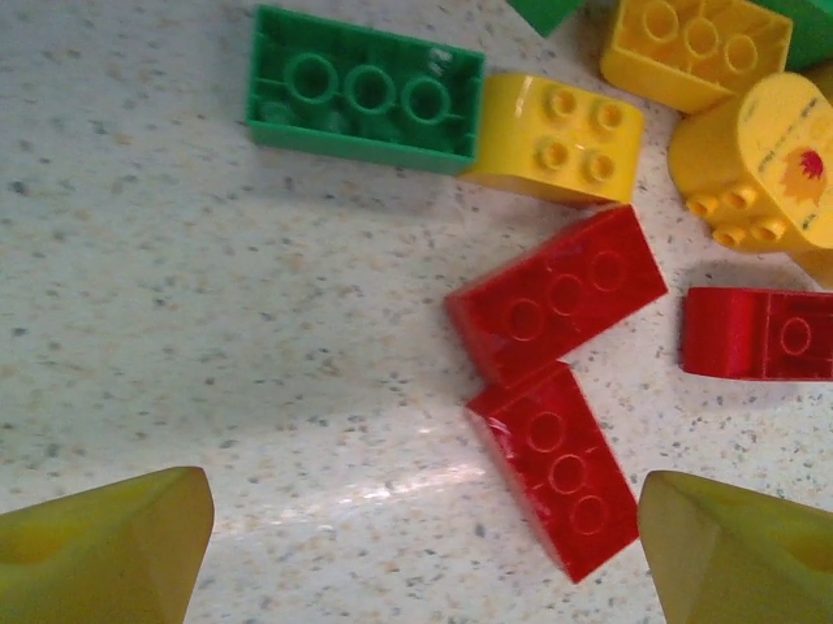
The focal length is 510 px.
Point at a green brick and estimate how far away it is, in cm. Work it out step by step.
Location: (366, 91)
Endpoints: (250, 72), (479, 111)
Apparent size = √((479 − 250)² + (111 − 72)²) = 232 px
Real size ≈ 6.3 cm
Depth = focal length × real size ÷ apparent size = 510 × 6.3 ÷ 232 = 13.8 cm
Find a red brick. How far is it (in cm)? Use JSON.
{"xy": [560, 475], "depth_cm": 15.7}
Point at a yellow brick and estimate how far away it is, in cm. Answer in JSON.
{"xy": [553, 137], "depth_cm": 15.5}
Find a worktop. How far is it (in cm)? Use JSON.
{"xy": [158, 299], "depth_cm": 14.9}
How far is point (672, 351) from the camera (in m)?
0.190
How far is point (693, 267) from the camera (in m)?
0.191
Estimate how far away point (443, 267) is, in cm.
16.8
